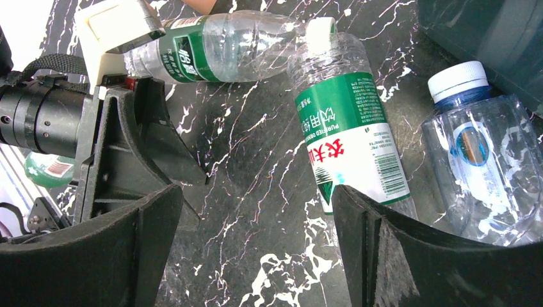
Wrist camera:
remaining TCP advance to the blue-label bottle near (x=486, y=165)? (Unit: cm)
3.2 centimetres

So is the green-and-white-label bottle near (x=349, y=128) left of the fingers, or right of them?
right

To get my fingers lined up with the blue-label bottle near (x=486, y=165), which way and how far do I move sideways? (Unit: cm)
right: 15.9 centimetres

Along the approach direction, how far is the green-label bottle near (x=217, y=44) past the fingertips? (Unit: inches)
5.9 inches

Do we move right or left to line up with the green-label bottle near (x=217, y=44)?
left

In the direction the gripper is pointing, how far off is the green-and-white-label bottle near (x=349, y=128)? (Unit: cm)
5.0 centimetres

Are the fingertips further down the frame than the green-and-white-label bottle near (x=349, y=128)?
yes

